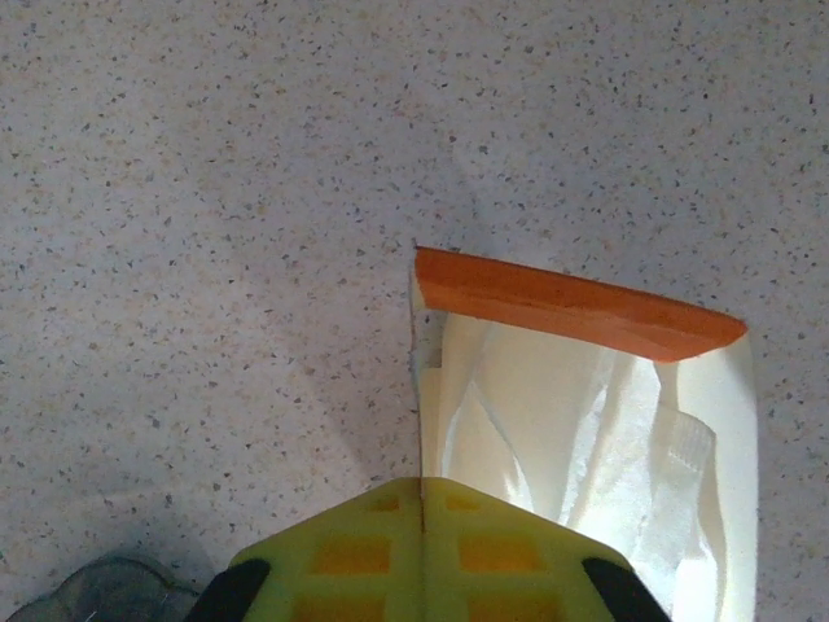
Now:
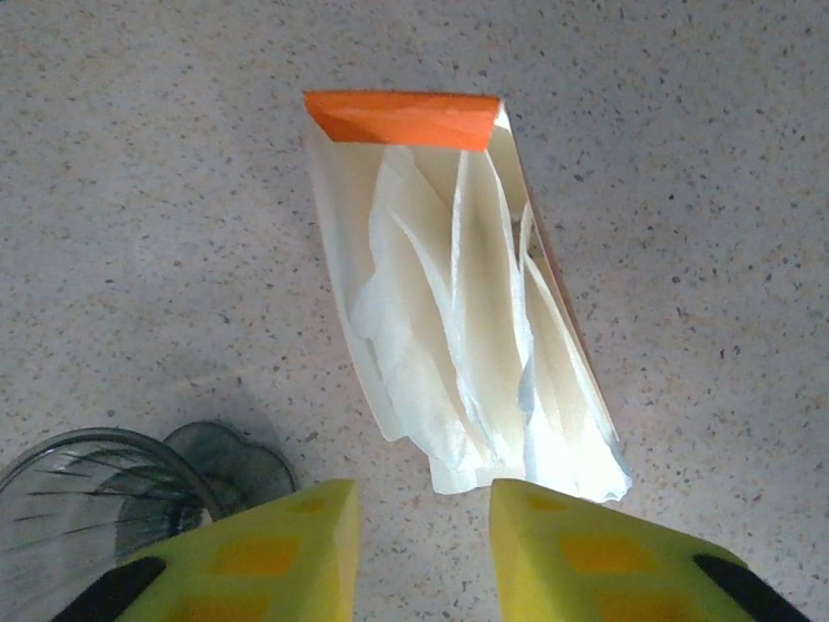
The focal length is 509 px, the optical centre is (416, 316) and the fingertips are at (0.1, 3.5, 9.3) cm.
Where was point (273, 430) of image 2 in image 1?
[210, 564]
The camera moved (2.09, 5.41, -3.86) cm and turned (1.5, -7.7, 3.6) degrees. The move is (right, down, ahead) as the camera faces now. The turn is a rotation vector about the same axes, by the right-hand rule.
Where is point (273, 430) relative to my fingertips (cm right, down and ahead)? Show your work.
Match in image 1: (210, 564)
Lens distortion: small
Corrected for the turn = (210, 564) rotated by (-1.5, 7.7, -3.6) degrees = (299, 580)
Parallax in y = 580 - 430 = 150 px
Pixels from centre = 580 - 316 = 264 px
Depth = (focal length * move down - pixels from centre * move ahead) / parallax = (509 * 5.41 - 264 * (-3.86)) / 150 = (2753.69 - (-1019.04)) / 150 = 3772.73 / 150 = 25.2 cm
Right of the camera = (x - centre x) * depth / focal length = (273 - 416) * 25.2 / 509 = -7.1 cm
Down from the camera = (y - centre y) * depth / focal length = (430 - 316) * 25.2 / 509 = 5.6 cm
Offset = (right, down, depth) - fingertips = (-7.1, 5.6, 25.2) - (0.1, 3.5, 9.3) = (-7.2, 2.1, 15.9) cm
Between the fingers? no
